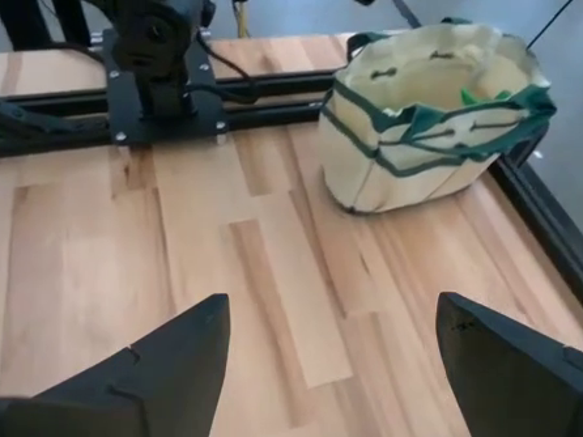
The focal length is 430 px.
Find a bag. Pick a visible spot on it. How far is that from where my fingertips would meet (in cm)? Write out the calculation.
Where the fingertips would meet: at (337, 309), depth ≈ 10.9 cm
Bag: at (443, 111), depth ≈ 34.2 cm
Ahead = object depth - fingertip depth = 34.2 - 10.9 = 23.3 cm
Right of the fingertips ≈ 10.9 cm
Down from the fingertips ≈ -12.0 cm
Straight-line distance = √(ahead² + right² + down²) = √(23.3² + 10.9² + (-12.0)²) = 28.4 cm
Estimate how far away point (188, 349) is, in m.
0.07
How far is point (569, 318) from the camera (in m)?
0.42
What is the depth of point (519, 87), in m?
0.41
